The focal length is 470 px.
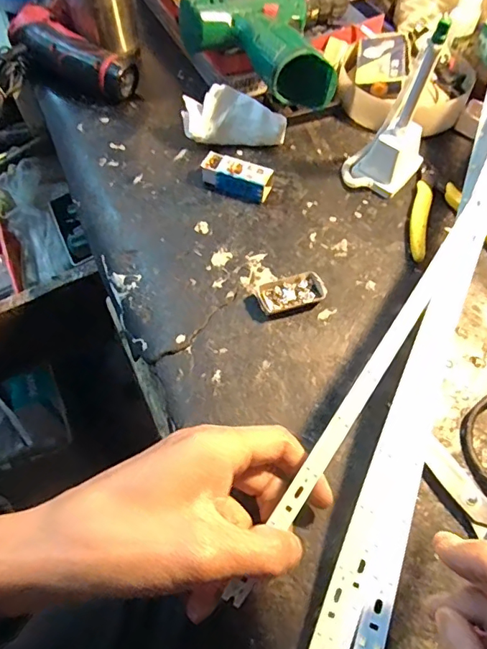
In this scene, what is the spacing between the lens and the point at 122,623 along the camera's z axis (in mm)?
408

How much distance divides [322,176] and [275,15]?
0.154 m

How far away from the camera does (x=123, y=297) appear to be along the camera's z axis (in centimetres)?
37.3

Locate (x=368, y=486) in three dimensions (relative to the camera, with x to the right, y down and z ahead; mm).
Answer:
(72, 94, 272)

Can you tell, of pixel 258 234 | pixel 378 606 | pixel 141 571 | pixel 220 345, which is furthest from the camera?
pixel 258 234

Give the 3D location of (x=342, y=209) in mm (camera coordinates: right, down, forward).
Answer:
(87, -102, 416)

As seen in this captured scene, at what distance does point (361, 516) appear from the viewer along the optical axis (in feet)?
0.876

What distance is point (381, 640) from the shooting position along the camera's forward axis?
24.9 centimetres

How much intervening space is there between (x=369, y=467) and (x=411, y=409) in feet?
0.150

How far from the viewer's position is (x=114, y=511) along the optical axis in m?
0.210

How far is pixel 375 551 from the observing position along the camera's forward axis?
26.6 cm

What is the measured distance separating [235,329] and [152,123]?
256mm

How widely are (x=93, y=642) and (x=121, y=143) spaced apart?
44.7 centimetres

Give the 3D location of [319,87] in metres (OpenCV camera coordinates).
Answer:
(0.064, -0.200, 0.395)

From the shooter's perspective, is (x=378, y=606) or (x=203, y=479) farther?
(x=378, y=606)

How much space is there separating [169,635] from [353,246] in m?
0.382

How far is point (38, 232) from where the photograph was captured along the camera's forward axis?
1.703 feet

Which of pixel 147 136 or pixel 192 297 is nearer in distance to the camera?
pixel 192 297

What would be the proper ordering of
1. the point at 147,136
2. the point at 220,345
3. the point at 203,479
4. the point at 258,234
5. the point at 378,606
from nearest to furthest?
1. the point at 203,479
2. the point at 378,606
3. the point at 220,345
4. the point at 258,234
5. the point at 147,136

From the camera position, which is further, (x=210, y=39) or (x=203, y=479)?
(x=210, y=39)

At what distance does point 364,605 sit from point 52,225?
18.16 inches

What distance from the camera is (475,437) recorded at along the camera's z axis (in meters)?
0.315

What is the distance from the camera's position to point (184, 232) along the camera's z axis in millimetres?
396
